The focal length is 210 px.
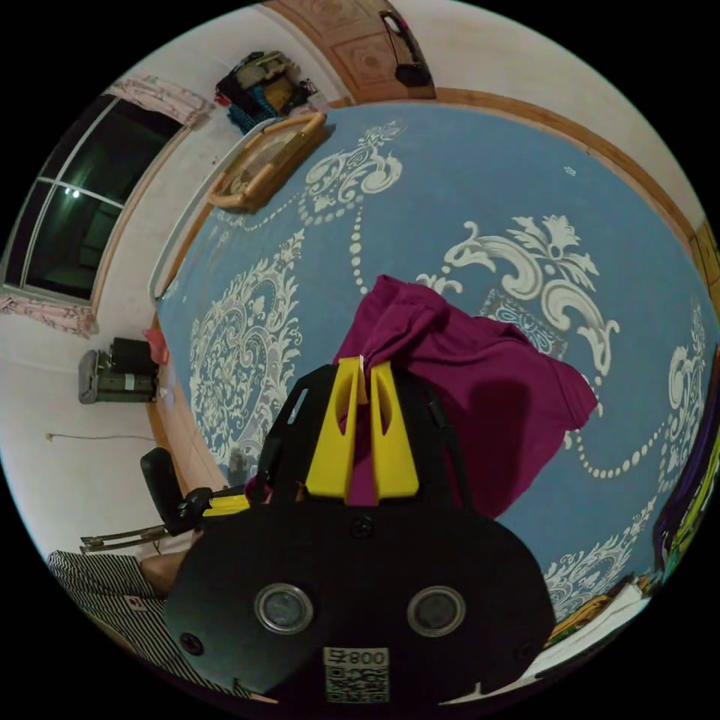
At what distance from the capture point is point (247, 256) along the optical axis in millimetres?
500

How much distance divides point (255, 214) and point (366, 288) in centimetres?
54.8

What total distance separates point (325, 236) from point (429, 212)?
0.209m

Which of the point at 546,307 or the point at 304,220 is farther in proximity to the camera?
the point at 304,220

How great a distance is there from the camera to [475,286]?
0.830 feet

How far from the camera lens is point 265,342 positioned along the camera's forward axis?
417 millimetres

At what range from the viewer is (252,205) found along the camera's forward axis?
1.591 feet

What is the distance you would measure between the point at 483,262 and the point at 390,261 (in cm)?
14.3

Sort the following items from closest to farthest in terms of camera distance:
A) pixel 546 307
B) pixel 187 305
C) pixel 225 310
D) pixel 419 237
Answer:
pixel 546 307 < pixel 419 237 < pixel 225 310 < pixel 187 305

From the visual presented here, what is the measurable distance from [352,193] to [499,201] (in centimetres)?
29.2

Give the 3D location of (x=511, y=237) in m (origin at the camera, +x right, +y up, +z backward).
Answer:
(0.220, 0.191, -0.229)

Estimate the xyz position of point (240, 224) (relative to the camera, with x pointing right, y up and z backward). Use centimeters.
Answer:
(-42.4, 49.5, -56.2)

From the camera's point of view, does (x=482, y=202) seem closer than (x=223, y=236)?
Yes

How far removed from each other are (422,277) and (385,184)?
0.787ft

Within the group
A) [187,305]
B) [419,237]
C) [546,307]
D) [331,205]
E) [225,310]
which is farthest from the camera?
[187,305]

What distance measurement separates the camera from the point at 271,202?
49.3 centimetres

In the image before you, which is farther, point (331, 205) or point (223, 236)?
point (223, 236)

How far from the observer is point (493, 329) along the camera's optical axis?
226mm

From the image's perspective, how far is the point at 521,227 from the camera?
22.1 cm

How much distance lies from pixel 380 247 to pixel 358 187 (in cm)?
19.4

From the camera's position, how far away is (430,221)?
0.938 feet

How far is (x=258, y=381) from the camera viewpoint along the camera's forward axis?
0.412 meters

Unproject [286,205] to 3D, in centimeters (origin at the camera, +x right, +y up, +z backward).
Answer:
(-20.9, 44.2, -45.7)
